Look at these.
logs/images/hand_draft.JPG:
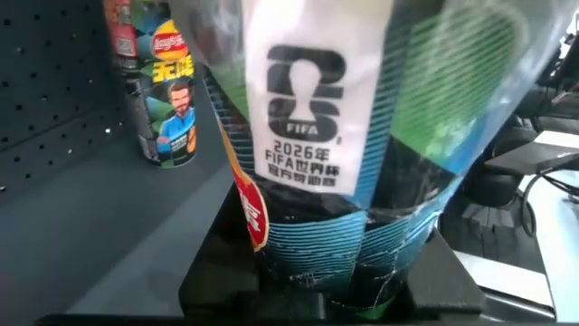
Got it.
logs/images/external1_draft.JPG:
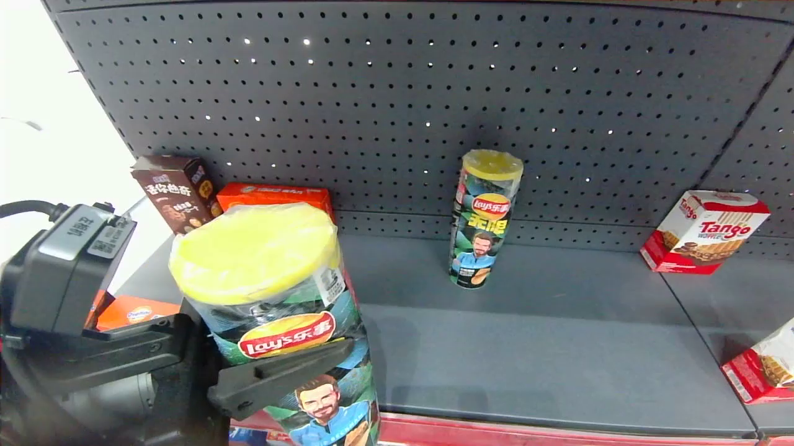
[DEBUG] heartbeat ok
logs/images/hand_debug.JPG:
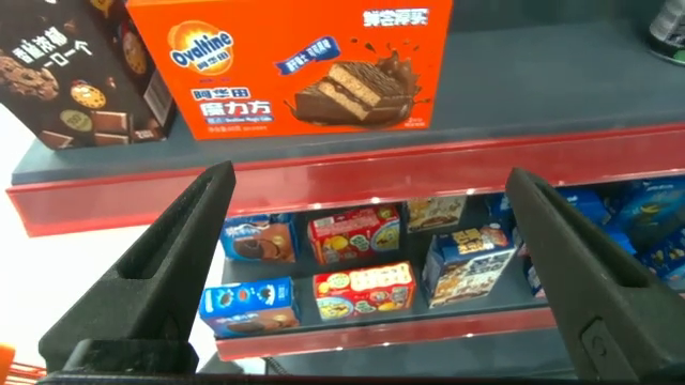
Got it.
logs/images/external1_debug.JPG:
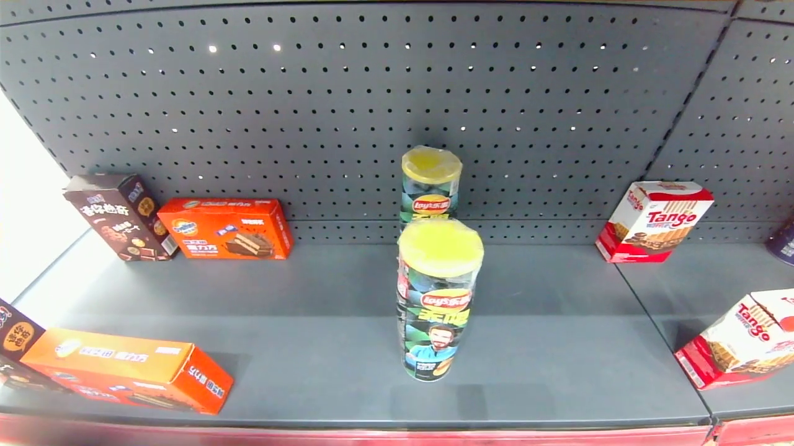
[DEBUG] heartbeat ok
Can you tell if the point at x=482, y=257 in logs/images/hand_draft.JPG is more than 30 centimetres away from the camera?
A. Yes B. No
A.
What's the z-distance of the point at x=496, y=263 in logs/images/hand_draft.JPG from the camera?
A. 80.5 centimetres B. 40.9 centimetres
B.
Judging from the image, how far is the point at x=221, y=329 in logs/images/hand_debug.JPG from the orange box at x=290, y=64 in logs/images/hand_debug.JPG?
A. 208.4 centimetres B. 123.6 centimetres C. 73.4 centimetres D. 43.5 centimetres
D.
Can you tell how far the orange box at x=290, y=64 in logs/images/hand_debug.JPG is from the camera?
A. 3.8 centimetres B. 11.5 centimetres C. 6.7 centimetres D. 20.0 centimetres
D.
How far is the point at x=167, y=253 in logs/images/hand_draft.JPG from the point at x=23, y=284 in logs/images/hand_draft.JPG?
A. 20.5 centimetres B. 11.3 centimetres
B.
